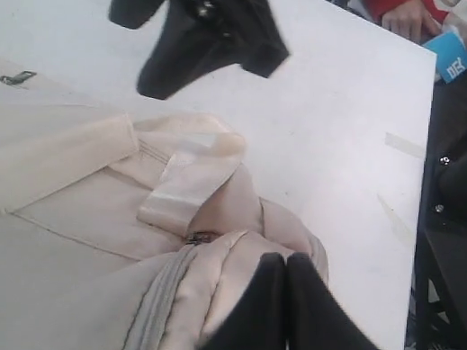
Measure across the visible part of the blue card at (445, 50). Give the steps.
Actual span ~ 8.2 cm
Endpoints: (438, 35), (458, 74)
Span in the image = sqrt((458 - 438)**2 + (74 - 35)**2) = 44 px
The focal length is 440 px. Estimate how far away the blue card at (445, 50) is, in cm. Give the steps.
Distance = focal length * actual span / span in the image = 440 * 8.2 / 44 = 82.0 cm
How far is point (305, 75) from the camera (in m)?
0.547
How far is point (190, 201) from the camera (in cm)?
32.1
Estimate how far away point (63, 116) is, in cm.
33.0
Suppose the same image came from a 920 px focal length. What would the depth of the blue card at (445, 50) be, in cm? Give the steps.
Distance = focal length * actual span / span in the image = 920 * 8.2 / 44 = 171.5 cm
